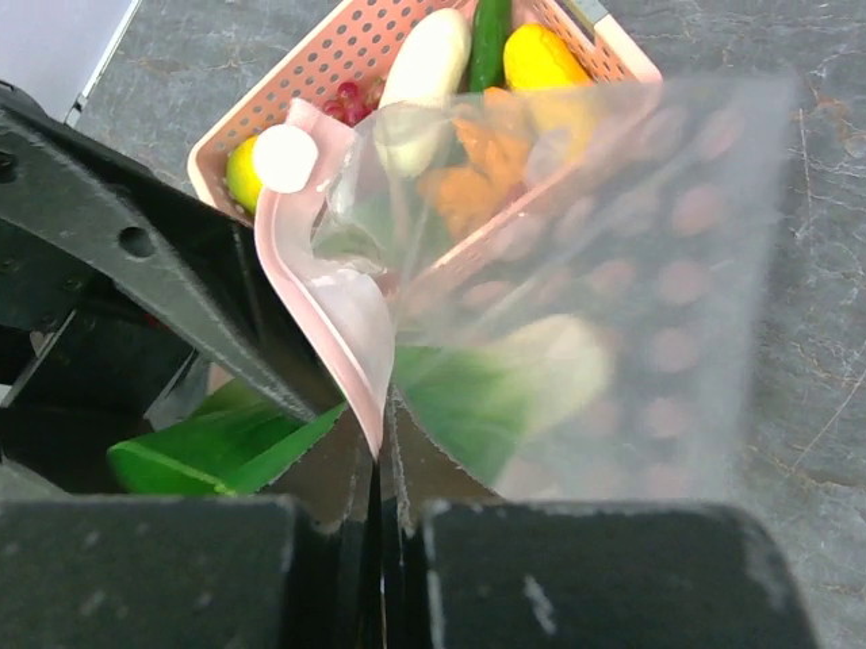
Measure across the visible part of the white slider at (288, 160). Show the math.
Real size ≈ 1.5 cm
Edge pixels: (254, 146), (311, 170)
Size in pixels = √((311 - 254)² + (170 - 146)²) = 62 px
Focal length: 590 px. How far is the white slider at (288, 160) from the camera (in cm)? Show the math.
Depth = focal length × real size / size in pixels = 590 × 1.5 / 62 = 14.3 cm
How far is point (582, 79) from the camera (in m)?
0.385
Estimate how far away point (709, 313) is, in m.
0.357
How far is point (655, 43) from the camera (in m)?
0.402
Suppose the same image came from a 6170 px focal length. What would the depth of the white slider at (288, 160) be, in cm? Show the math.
Depth = focal length × real size / size in pixels = 6170 × 1.5 / 62 = 149.3 cm
